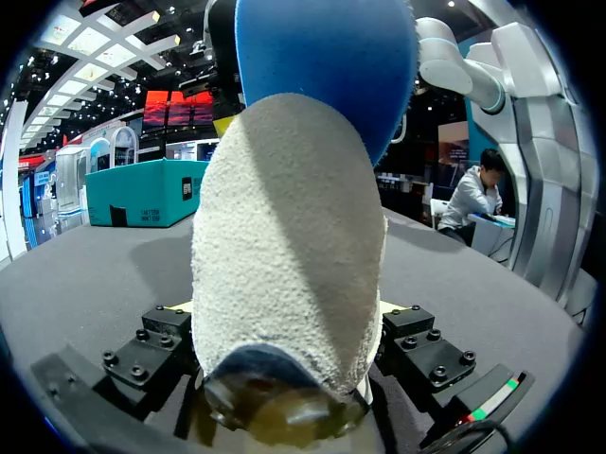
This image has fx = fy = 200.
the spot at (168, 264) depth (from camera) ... 8.4 inches
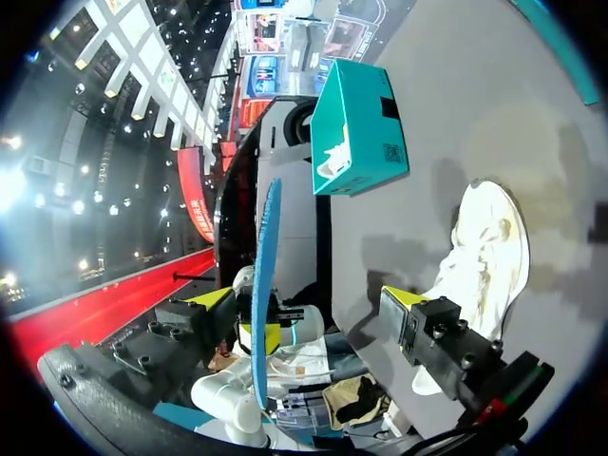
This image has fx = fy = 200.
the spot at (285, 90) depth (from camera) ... 211.1 inches
